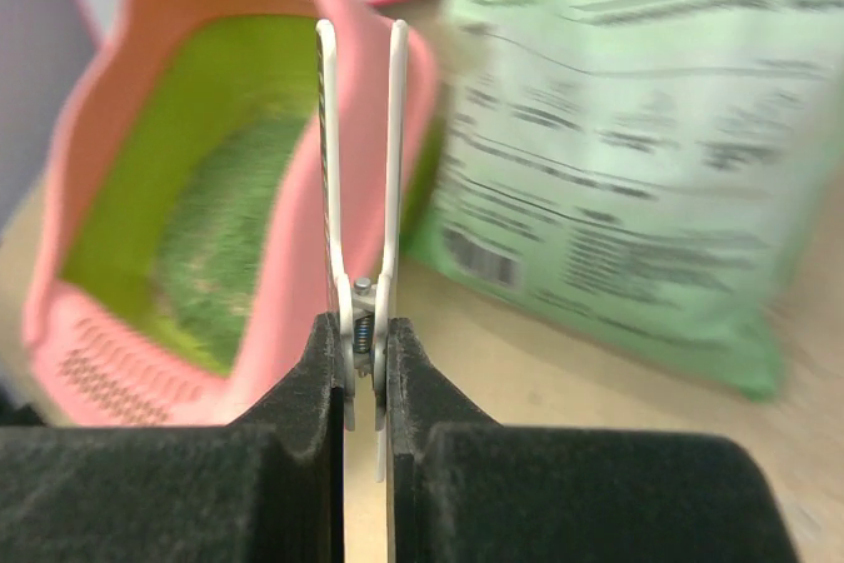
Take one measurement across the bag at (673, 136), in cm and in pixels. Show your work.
Actual size ≈ 18.0 cm
Edges: (459, 73), (828, 182)
Size in the image = √((828 - 459)² + (182 - 73)²) = 385 px
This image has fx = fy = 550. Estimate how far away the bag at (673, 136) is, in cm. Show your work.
Distance from the camera = focal length × actual size / size in the image = 550 × 18.0 / 385 = 25.7 cm
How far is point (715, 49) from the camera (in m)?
0.225
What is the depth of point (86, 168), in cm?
44.6
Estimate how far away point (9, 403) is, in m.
0.533
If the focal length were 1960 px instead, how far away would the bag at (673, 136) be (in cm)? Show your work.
Distance from the camera = focal length × actual size / size in the image = 1960 × 18.0 / 385 = 91.6 cm
